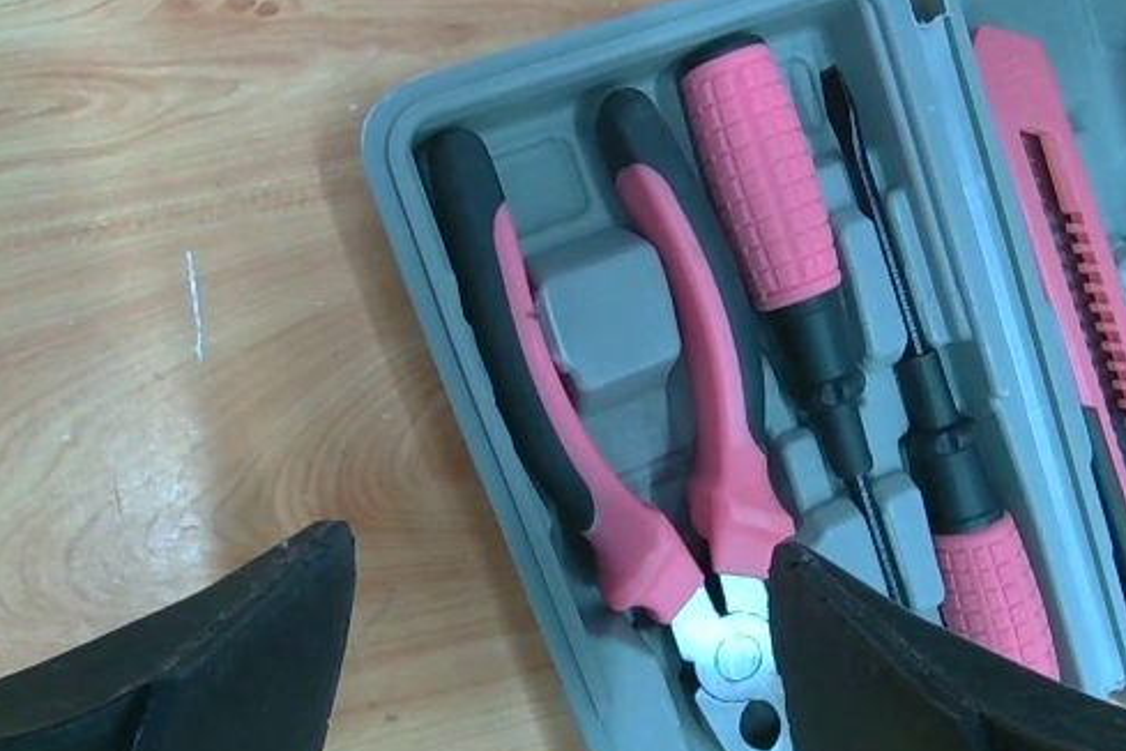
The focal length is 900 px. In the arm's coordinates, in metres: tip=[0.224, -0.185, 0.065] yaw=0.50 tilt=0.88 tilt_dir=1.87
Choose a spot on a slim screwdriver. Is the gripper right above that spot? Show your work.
Slim screwdriver: pixel (940, 482)
Spot straight below the gripper: (513, 528)
Offset right in the image ≈ 0.098 m
Offset up in the image ≈ 0.011 m
Image right, in the arm's axes = (cos(yaw), sin(yaw)) = (cos(0.50), sin(0.50)) = (0.878, 0.479)
Image up, in the arm's axes = (-sin(yaw), cos(yaw)) = (-0.479, 0.878)
Move = offset right × image right + offset up × image up = 0.098 × (0.878, 0.479) + 0.011 × (-0.479, 0.878) = (0.081, 0.057) m
New position = tip + move = (0.224, -0.185) + (0.081, 0.057) = (0.305, -0.128) m
Distance to move = √(0.081² + 0.057²) = 0.099 m
Lined up (within 0.02 m)? 0.099 ≥ 0.02, so no
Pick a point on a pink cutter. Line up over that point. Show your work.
Pink cutter: pixel (1090, 344)
Spot straight below the gripper: (513, 528)
Offset right in the image ≈ 0.140 m
Offset up in the image ≈ 0.045 m
Image right, in the arm's axes = (cos(yaw), sin(yaw)) = (cos(0.50), sin(0.50)) = (0.878, 0.479)
Image up, in the arm's axes = (-sin(yaw), cos(yaw)) = (-0.479, 0.878)
Move = offset right × image right + offset up × image up = 0.140 × (0.878, 0.479) + 0.045 × (-0.479, 0.878) = (0.101, 0.107) m
New position = tip + move = (0.224, -0.185) + (0.101, 0.107) = (0.325, -0.078) m
Distance to move = √(0.101² + 0.107²) = 0.147 m
Lined up to begin with (within 0.02 m)? 0.147 ≥ 0.02, so no
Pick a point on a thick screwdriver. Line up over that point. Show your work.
Thick screwdriver: pixel (767, 206)
Spot straight below the gripper: (513, 528)
Offset right in the image ≈ 0.052 m
Offset up in the image ≈ 0.070 m
Image right, in the arm's axes = (cos(yaw), sin(yaw)) = (cos(0.50), sin(0.50)) = (0.878, 0.479)
Image up, in the arm's axes = (-sin(yaw), cos(yaw)) = (-0.479, 0.878)
Move = offset right × image right + offset up × image up = 0.052 × (0.878, 0.479) + 0.070 × (-0.479, 0.878) = (0.012, 0.086) m
New position = tip + move = (0.224, -0.185) + (0.012, 0.086) = (0.236, -0.099) m
Distance to move = √(0.012² + 0.086²) = 0.087 m
Lined up to begin with (within 0.02 m)? 0.087 ≥ 0.02, so no
